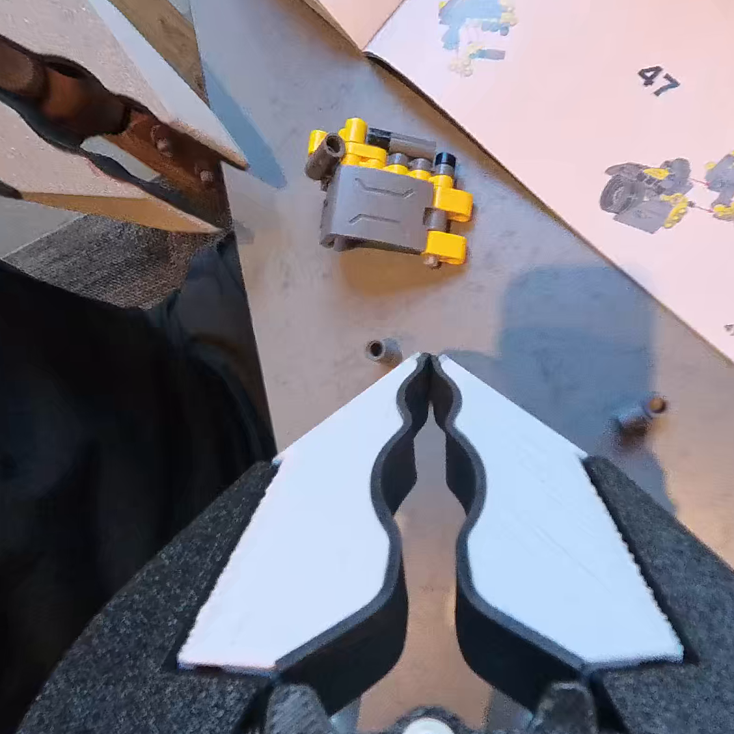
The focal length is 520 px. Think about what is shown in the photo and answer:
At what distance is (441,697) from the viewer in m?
0.167

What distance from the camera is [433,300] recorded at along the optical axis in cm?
19.3

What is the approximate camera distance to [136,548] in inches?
10.10

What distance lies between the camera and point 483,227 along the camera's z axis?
7.44 inches

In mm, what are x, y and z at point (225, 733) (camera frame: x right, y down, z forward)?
(-15, 40, 55)

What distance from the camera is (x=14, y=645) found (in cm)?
21.8

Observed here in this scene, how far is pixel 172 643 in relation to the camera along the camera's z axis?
0.217 feet

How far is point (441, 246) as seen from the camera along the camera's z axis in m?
0.184

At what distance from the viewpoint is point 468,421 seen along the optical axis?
105 mm

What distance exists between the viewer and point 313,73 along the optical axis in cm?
23.2
